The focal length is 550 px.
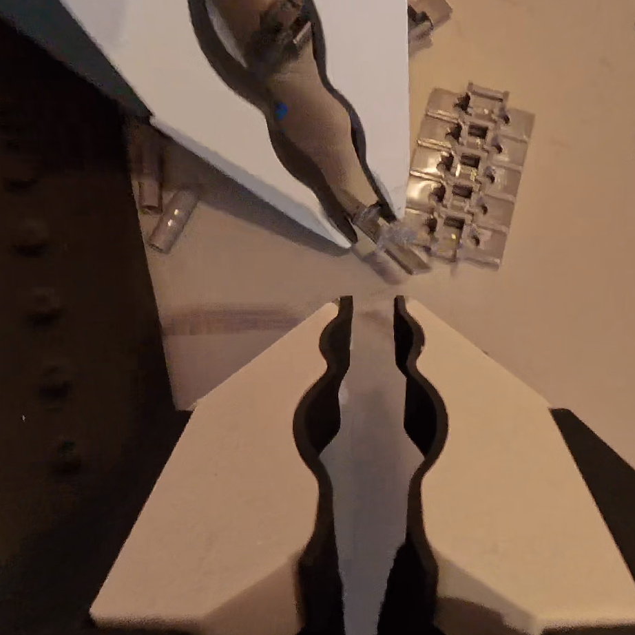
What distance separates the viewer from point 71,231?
0.18 m

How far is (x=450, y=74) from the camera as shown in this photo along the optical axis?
8.14 inches

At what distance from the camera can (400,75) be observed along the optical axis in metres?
0.14

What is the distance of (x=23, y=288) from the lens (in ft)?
0.56

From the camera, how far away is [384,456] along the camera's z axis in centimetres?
17.0

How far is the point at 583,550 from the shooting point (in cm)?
6.6

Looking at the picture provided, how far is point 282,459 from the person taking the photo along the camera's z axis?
0.08 meters
